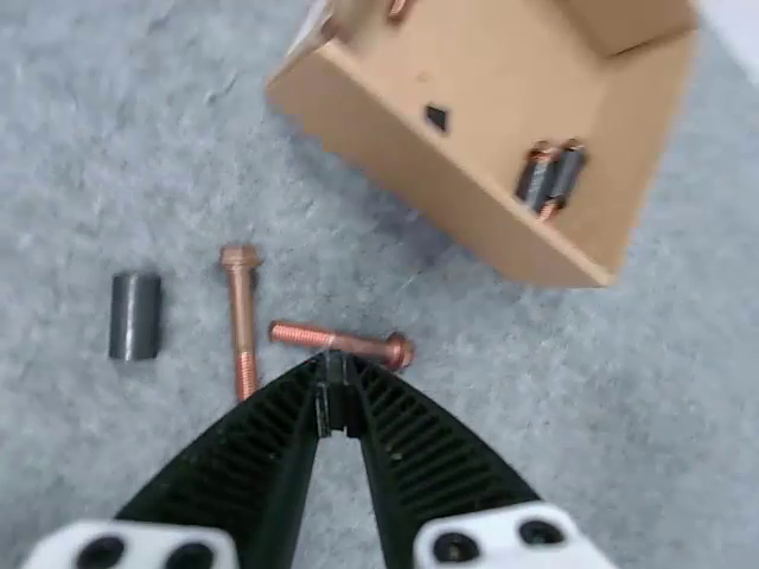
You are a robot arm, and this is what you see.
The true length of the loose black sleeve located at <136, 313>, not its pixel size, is 3 centimeters.
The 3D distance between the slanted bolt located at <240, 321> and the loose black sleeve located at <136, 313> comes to 4 centimeters.
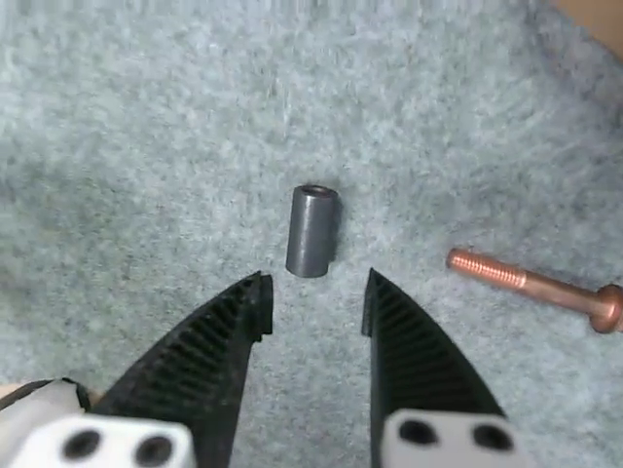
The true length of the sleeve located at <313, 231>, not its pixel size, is 4 centimeters.
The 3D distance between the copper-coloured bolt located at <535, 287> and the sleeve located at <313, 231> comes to 9 centimeters.
